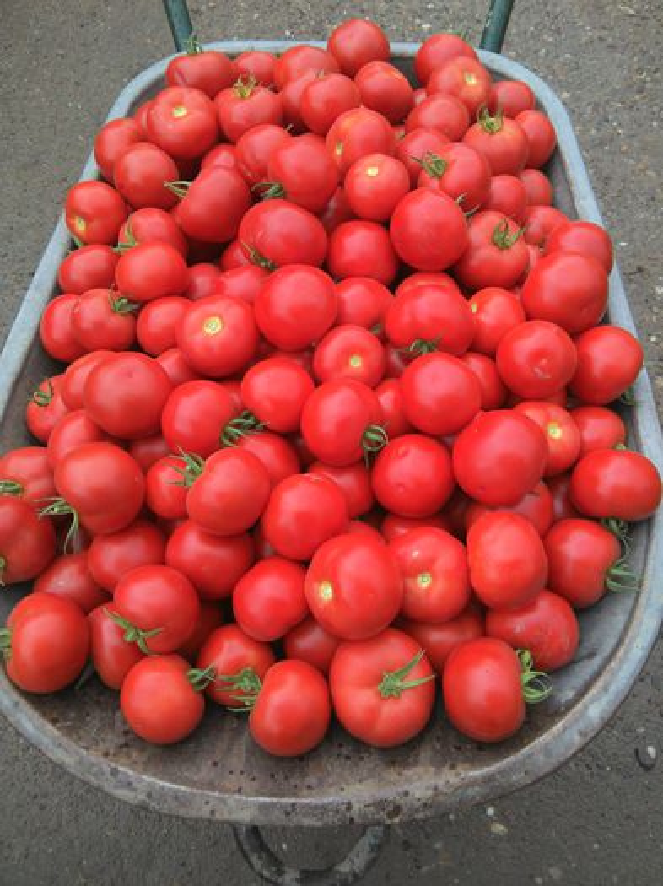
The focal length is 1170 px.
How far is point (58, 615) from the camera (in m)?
0.830
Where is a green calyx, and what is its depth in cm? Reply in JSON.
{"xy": [134, 632], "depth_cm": 81.9}
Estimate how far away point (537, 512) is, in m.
0.874
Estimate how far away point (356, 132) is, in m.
0.993
